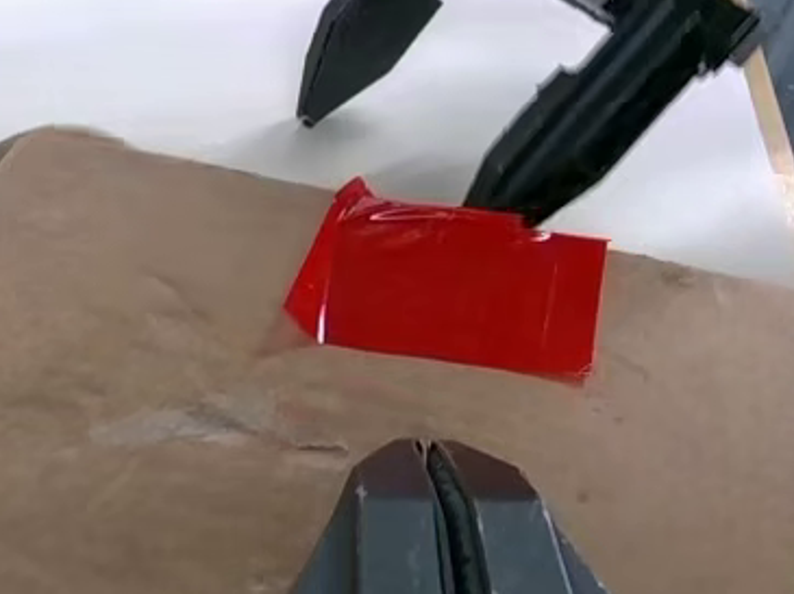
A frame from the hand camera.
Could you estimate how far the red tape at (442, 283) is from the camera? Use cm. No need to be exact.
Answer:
That's 13 cm.
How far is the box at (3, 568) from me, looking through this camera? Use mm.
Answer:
The camera is 95 mm from the box at (3, 568).
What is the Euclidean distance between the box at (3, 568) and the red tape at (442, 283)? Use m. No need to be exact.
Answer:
roughly 0.07 m
